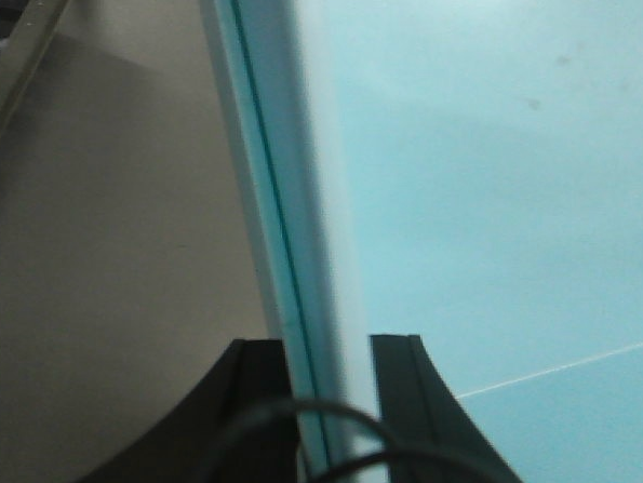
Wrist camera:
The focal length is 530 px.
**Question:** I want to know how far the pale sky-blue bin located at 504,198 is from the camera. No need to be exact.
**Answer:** I'd estimate 0.18 m.

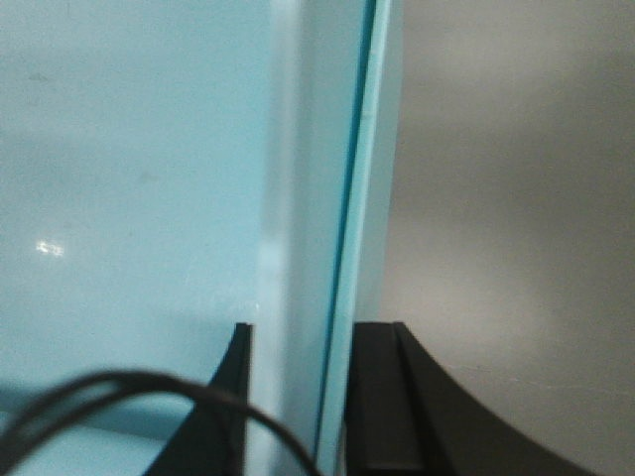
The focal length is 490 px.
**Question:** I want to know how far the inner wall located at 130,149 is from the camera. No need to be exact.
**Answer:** I'd estimate 0.18 m.

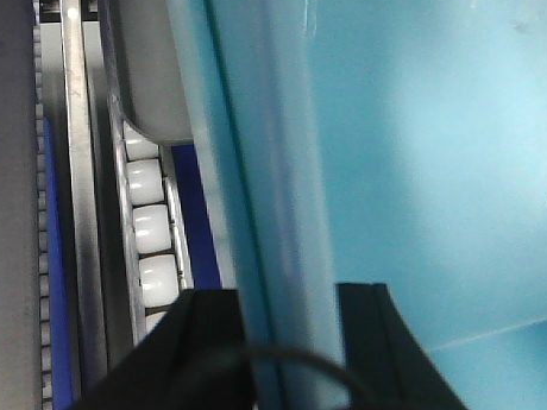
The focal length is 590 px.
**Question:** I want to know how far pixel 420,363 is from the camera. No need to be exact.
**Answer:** I'd estimate 0.09 m.

